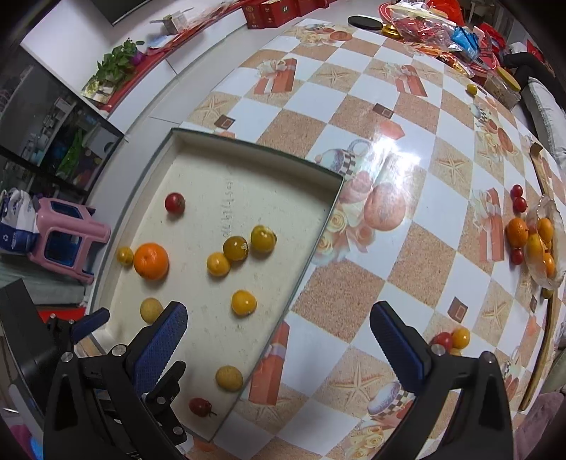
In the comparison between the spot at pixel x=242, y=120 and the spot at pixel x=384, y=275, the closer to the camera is the spot at pixel x=384, y=275.
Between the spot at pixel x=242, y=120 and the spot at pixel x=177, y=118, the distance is 44 inches.
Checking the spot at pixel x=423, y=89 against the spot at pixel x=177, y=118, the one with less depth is the spot at pixel x=423, y=89.
